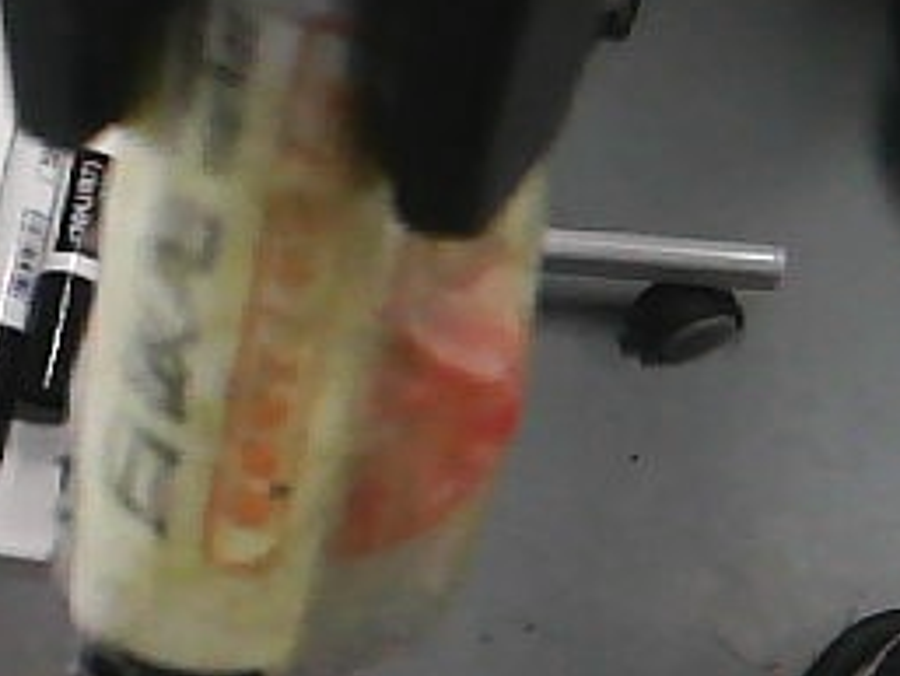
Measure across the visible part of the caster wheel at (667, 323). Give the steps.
Actual size ≈ 7.3 cm
Opposite edges: (625, 323), (744, 323)
Apparent size = 744 - 625 = 119 px
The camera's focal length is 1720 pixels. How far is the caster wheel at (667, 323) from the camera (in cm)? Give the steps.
Distance from the camera = focal length × actual size / apparent size = 1720 × 7.3 / 119 = 105.5 cm
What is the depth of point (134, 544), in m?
0.103
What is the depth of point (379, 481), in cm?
10.6
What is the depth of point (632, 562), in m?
1.068
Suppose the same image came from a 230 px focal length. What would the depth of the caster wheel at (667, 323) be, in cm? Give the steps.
Distance from the camera = focal length × actual size / apparent size = 230 × 7.3 / 119 = 14.1 cm
